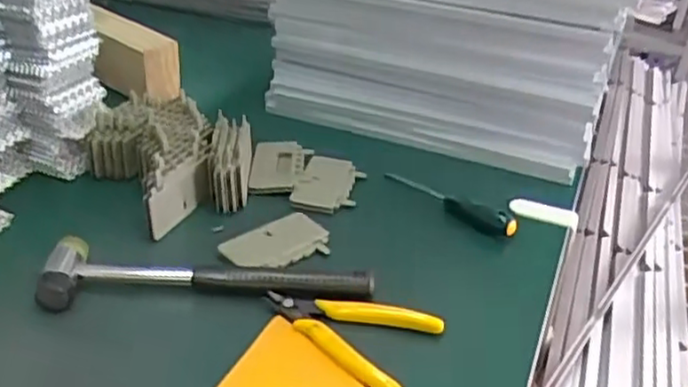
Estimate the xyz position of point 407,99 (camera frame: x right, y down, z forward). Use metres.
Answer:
(0.064, -0.093, 0.696)

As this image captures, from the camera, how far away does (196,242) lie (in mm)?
565

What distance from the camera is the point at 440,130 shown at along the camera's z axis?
0.699 metres

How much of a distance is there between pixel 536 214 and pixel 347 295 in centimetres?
21.1

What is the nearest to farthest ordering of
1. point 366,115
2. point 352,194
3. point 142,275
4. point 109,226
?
point 142,275 < point 109,226 < point 352,194 < point 366,115

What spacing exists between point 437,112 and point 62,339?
1.314 ft

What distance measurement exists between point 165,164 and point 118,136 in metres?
0.079

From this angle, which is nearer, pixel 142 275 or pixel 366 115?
pixel 142 275

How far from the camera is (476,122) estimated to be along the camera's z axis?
685mm

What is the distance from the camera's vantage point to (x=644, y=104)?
121.5 cm

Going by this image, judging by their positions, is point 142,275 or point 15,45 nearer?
point 142,275

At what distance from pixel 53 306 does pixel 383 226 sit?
27.6 cm

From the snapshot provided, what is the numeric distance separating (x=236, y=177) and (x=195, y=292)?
12.0 centimetres

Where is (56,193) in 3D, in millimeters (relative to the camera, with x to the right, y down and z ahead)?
(-249, 0, 610)

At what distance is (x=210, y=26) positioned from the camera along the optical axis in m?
1.059

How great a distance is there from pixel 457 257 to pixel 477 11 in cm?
22.3

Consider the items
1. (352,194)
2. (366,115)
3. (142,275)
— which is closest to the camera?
(142,275)

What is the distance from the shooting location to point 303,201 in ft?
2.030

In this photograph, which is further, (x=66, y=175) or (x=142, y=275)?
(x=66, y=175)

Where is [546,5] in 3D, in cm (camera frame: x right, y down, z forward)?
(17.9, -16.6, 61.6)

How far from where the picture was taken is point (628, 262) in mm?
823

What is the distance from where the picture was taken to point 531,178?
68.3 centimetres

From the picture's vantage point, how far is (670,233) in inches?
36.20
